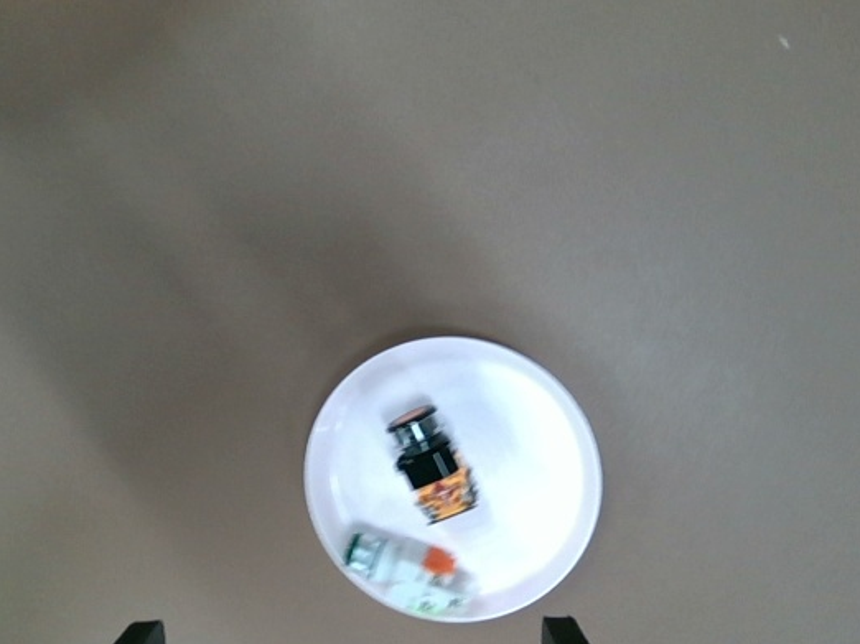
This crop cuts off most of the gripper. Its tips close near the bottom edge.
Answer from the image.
Input: In the eye-in-hand camera, how far vertically is the pale plate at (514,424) from the gripper's approach line?
Output: 0.016 m up
Input: quick check: the pale plate left or right of the tool tip
Output: Right
Input: fingertips to the pale plate, forward component along the gripper's pointing direction only?
Output: 0.239 m
